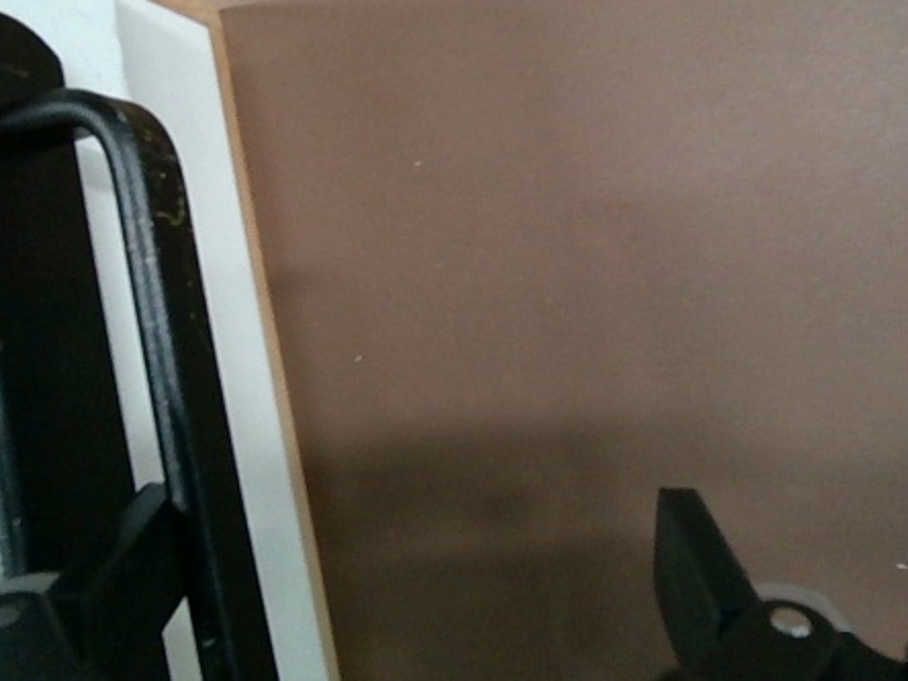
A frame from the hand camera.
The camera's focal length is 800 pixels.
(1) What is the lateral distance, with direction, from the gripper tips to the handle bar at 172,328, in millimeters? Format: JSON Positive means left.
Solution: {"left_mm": 45}
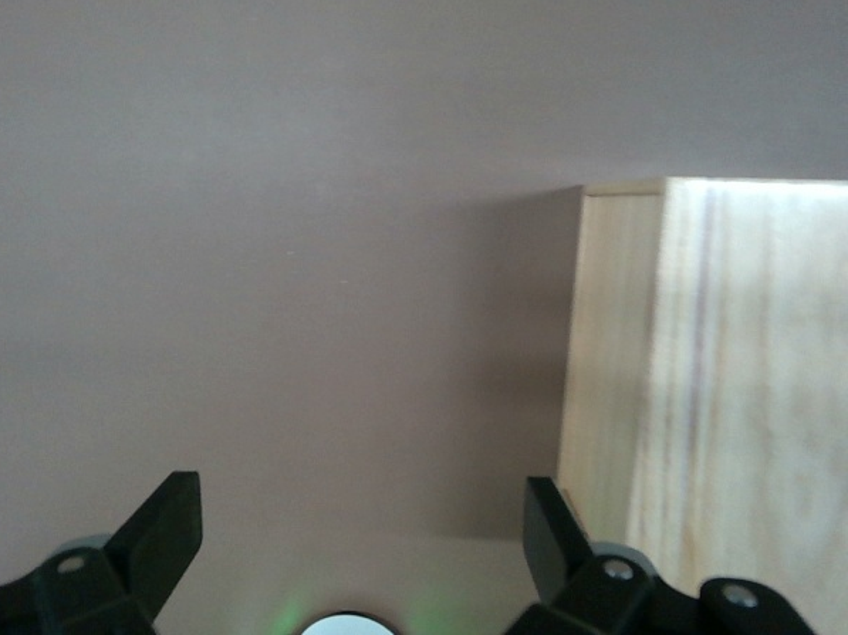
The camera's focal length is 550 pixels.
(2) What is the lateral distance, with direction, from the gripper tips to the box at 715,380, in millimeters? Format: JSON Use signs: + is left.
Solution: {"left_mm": -234}
